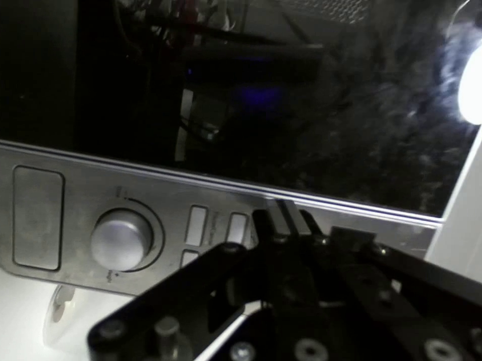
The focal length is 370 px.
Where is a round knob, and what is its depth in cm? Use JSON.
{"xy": [123, 233], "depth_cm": 19.4}
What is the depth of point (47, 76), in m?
0.186
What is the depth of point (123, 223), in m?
0.193
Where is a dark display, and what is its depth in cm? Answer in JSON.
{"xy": [288, 94], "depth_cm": 17.8}
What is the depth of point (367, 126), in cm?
17.9
